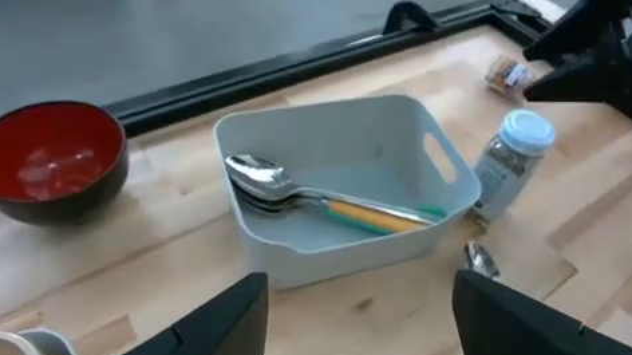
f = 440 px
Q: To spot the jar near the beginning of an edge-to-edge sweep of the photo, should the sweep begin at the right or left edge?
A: right
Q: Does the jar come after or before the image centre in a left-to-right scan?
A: after
